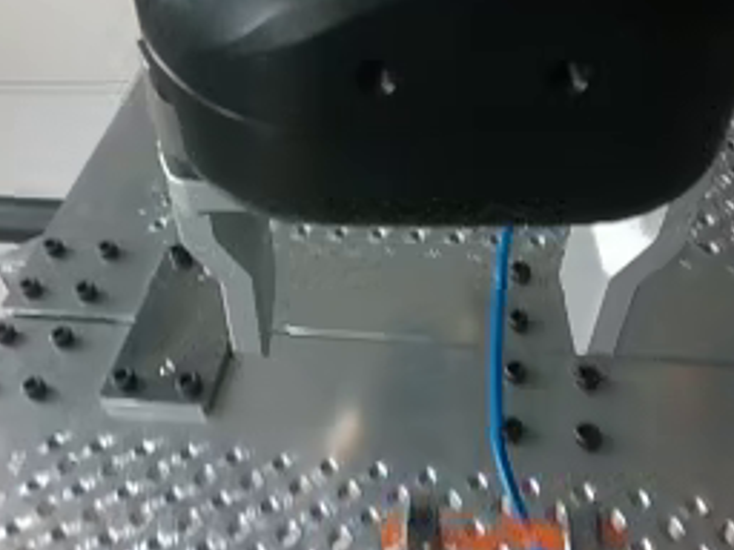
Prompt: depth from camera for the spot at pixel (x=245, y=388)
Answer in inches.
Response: About 15.1 inches

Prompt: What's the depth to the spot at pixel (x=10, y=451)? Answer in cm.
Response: About 37.1 centimetres

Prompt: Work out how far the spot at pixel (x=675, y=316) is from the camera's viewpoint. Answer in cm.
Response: About 39.2 centimetres

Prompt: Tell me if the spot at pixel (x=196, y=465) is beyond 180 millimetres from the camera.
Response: Yes

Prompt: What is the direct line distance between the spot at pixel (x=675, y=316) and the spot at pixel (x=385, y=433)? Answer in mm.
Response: About 142 millimetres

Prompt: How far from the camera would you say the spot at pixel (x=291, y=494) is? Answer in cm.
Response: About 34.4 centimetres

